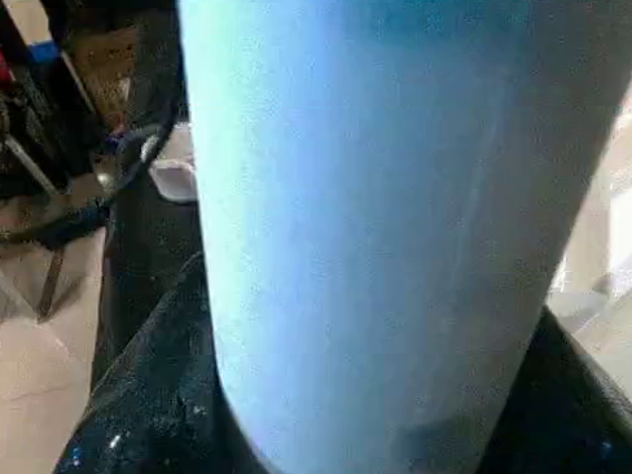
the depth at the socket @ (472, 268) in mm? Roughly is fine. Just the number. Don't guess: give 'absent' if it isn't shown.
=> absent
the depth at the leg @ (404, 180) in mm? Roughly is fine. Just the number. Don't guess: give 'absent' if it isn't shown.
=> 45
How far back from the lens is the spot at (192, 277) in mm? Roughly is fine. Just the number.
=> 82
